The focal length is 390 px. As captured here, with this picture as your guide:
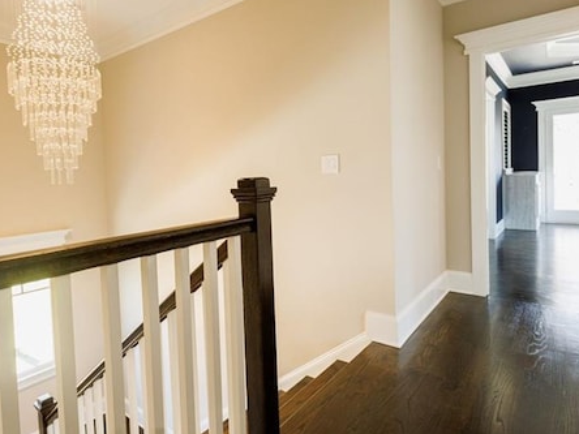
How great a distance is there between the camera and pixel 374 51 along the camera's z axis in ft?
7.97

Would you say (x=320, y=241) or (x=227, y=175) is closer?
(x=320, y=241)

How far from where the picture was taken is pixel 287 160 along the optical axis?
2.88 meters

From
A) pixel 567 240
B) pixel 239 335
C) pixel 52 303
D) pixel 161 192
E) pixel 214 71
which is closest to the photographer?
pixel 52 303

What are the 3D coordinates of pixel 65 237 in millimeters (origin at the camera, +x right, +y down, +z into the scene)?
(-2515, 236, 4124)

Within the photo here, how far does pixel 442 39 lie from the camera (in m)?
3.37

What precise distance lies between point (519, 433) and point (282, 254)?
167 centimetres

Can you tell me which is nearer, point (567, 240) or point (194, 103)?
point (194, 103)

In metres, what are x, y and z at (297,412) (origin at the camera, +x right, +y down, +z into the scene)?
(0.03, 0.91, 1.90)

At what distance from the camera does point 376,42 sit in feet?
7.94

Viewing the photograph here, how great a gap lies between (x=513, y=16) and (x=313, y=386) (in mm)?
3030

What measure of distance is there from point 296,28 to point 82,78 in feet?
5.20

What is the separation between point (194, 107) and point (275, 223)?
1.37 meters

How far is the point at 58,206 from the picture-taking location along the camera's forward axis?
4.05 meters

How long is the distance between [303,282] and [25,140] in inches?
126

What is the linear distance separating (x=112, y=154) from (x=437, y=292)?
3658mm

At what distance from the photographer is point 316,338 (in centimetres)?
287

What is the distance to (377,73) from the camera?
243cm

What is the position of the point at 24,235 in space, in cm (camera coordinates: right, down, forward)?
(-273, 19, 372)

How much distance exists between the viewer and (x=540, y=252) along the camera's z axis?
17.2 ft

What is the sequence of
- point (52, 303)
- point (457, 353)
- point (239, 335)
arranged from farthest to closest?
point (457, 353) → point (239, 335) → point (52, 303)

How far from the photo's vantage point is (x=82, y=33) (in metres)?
2.61

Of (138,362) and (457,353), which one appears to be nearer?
(457,353)
